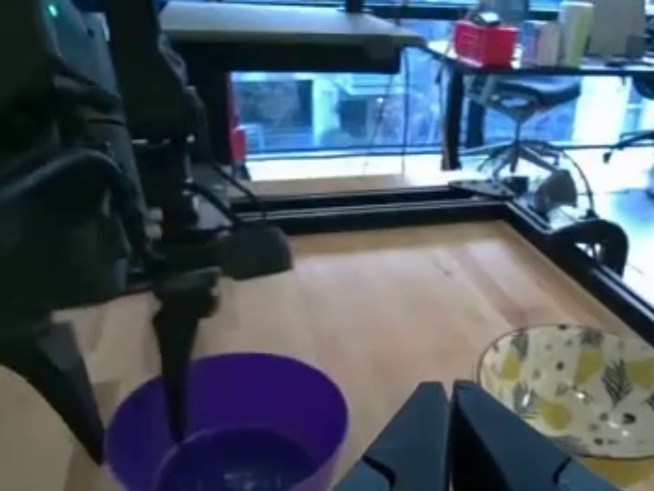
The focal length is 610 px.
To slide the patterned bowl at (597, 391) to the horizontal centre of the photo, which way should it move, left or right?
Left.
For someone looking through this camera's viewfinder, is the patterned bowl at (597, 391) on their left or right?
Right.
